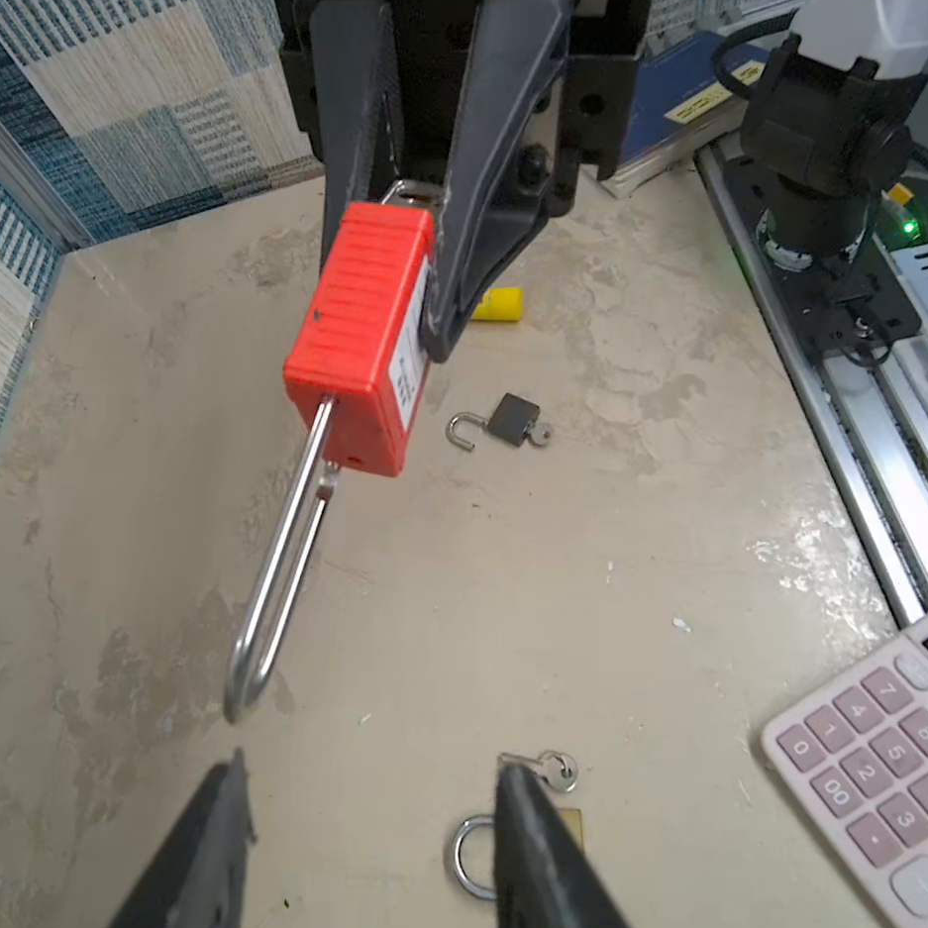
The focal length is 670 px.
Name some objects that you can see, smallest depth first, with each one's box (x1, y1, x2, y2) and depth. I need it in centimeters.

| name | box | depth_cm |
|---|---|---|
| small key | [498, 750, 578, 793] | 38.4 |
| small key | [485, 393, 553, 447] | 50.3 |

